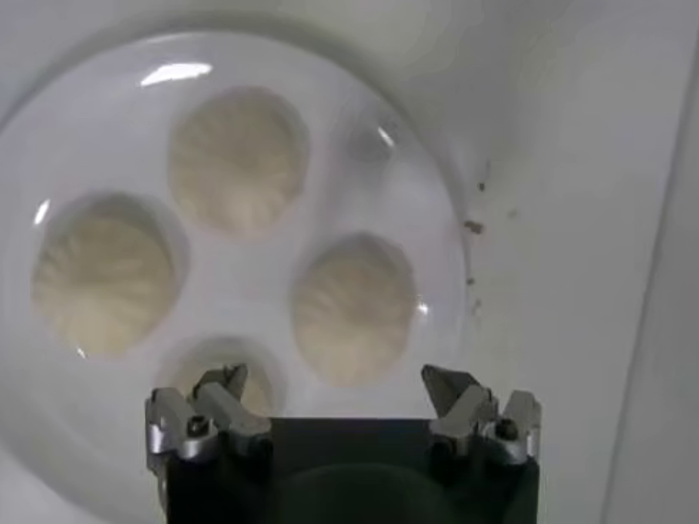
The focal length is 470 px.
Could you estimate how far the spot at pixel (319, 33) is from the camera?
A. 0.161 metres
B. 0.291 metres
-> B.
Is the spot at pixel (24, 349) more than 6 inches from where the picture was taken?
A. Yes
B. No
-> A.
